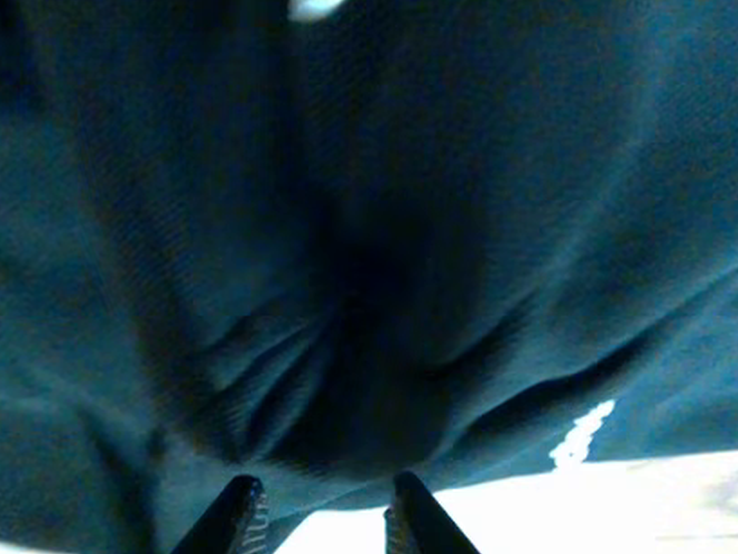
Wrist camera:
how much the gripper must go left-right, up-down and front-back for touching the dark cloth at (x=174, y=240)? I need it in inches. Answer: 0.9 to the left, 1.4 up, 1.0 forward
